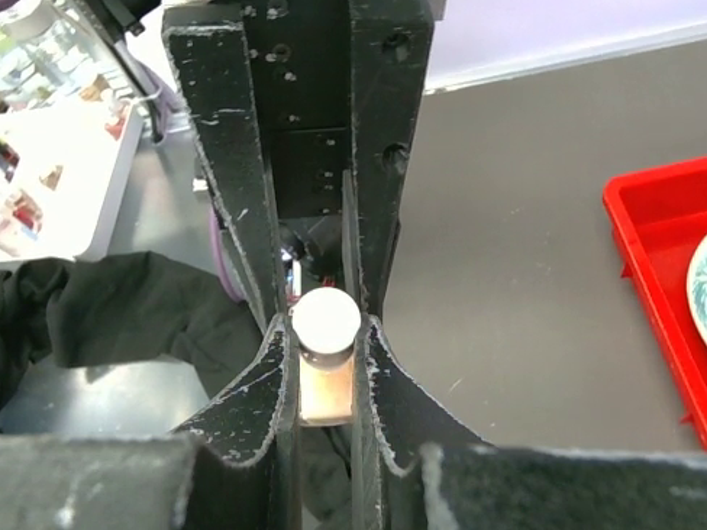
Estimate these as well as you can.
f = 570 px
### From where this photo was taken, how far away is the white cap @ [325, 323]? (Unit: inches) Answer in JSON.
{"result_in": 5.1}

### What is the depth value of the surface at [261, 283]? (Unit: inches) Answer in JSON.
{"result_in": 6.8}

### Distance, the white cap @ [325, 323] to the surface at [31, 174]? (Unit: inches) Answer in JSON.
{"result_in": 31.8}

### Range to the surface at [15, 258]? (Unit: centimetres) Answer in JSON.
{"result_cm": 69.4}

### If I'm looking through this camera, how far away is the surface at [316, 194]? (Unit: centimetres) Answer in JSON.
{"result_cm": 21.7}

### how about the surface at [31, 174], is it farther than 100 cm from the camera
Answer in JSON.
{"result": false}

